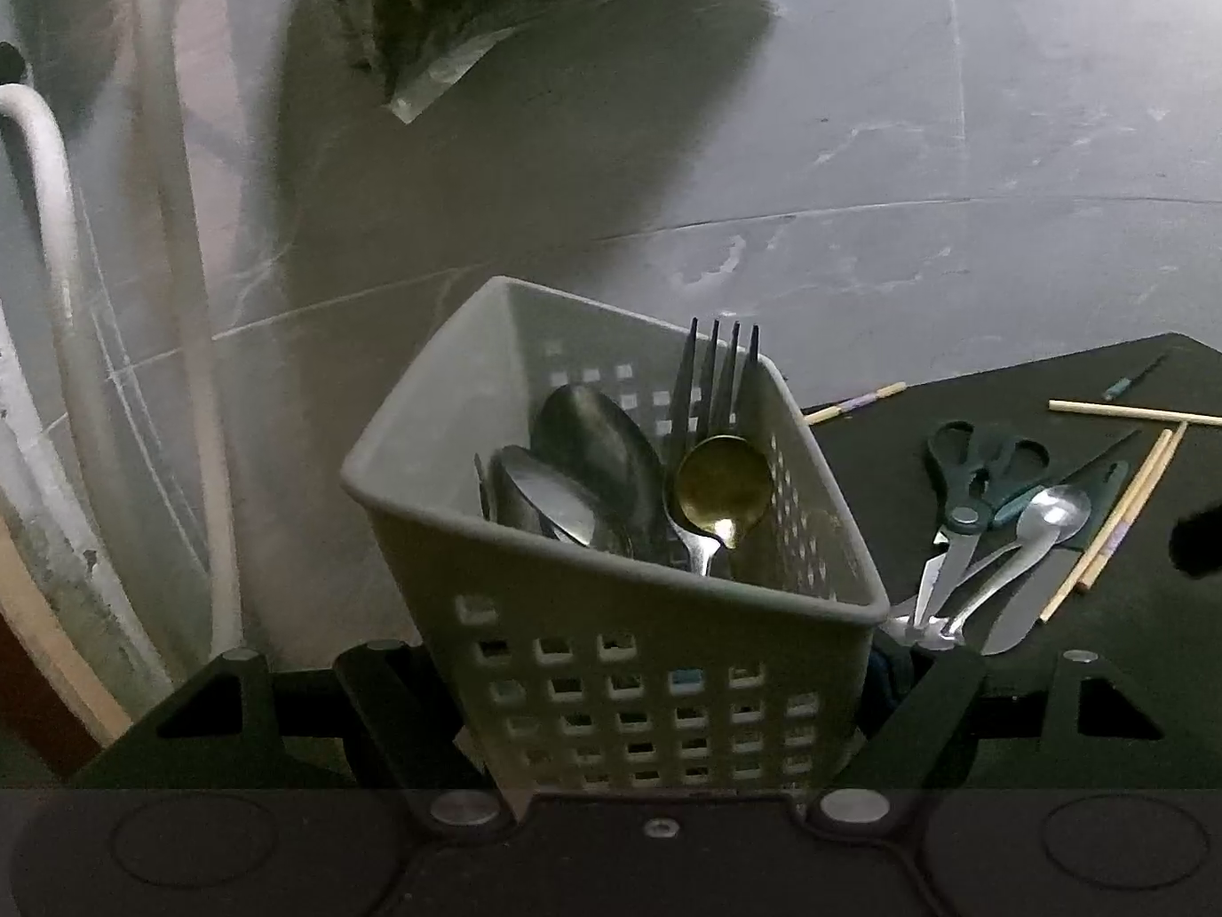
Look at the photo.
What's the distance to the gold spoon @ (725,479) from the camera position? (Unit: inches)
around 7.4 inches
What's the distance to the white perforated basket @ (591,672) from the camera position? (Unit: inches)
around 4.2 inches
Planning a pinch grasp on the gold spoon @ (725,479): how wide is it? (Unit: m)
around 0.028 meters
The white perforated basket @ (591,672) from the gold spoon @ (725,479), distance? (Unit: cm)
around 9.3 centimeters
